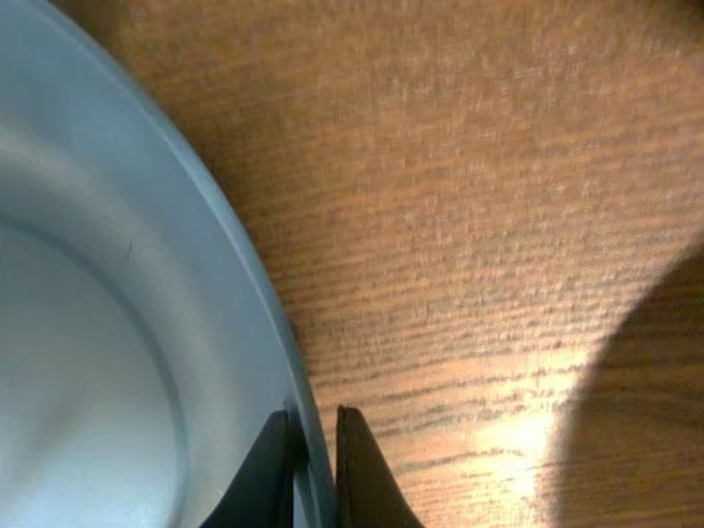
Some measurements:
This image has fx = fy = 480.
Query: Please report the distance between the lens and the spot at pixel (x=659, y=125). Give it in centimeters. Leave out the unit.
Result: 11.2
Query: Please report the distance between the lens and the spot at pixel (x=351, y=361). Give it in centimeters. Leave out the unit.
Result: 11.5
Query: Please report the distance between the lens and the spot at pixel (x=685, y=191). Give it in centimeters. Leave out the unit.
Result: 11.3
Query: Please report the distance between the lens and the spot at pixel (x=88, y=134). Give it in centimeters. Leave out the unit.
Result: 10.1
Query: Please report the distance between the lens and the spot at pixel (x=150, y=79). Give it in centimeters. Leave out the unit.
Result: 10.5
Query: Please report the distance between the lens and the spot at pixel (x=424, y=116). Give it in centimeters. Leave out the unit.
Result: 10.9
